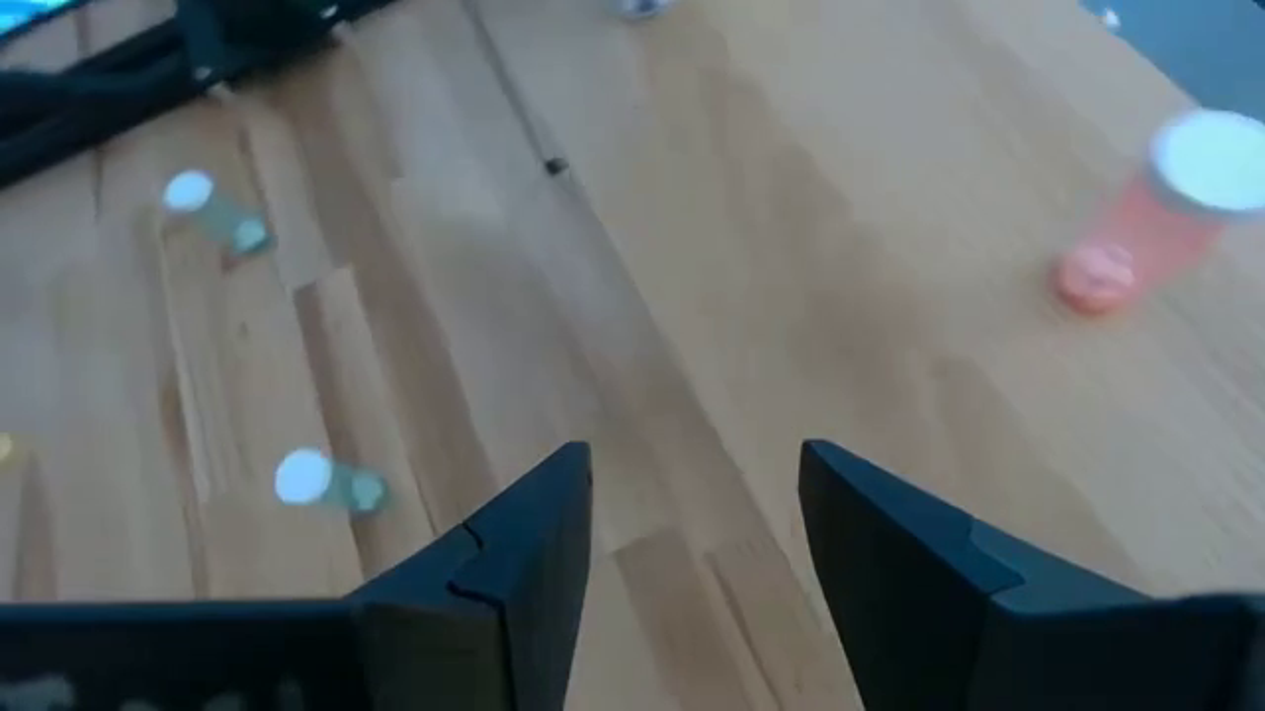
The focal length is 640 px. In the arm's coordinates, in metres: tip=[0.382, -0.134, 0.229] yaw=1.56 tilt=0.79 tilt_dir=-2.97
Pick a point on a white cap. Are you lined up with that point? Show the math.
White cap: at (1210, 147)
Spot straight below the gripper: (748, 580)
Offset right in the image ≈ 0.112 m
Offset up in the image ≈ 0.074 m
Image right, in the arm's axes = (cos(yaw), sin(yaw)) = (cos(1.56), sin(1.56)) = (0.011, 1.000)
Image up, in the arm's axes = (-sin(yaw), cos(yaw)) = (-1.000, 0.011)
Move = offset right × image right + offset up × image up = 0.112 × (0.011, 1.000) + 0.074 × (-1.000, 0.011) = (-0.073, 0.113) m
Target = tip + move = (0.382, -0.134) + (-0.073, 0.113) = (0.309, -0.021) m
Length of the move = √((-0.073)² + 0.113²) = 0.135 m
Lined up (within 0.02 m)? 0.135 ≥ 0.02, so no
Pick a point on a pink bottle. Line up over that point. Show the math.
Pink bottle: at (1196, 190)
Spot straight below the gripper: (748, 580)
Offset right in the image ≈ 0.107 m
Offset up in the image ≈ 0.063 m
Image right, in the arm's axes = (cos(yaw), sin(yaw)) = (cos(1.56), sin(1.56)) = (0.011, 1.000)
Image up, in the arm's axes = (-sin(yaw), cos(yaw)) = (-1.000, 0.011)
Move = offset right × image right + offset up × image up = 0.107 × (0.011, 1.000) + 0.063 × (-1.000, 0.011) = (-0.062, 0.108) m
Target = tip + move = (0.382, -0.134) + (-0.062, 0.108) = (0.320, -0.026) m
Length of the move = √((-0.062)² + 0.108²) = 0.125 m
Lined up before the move (within 0.02 m)? 0.125 ≥ 0.02, so no
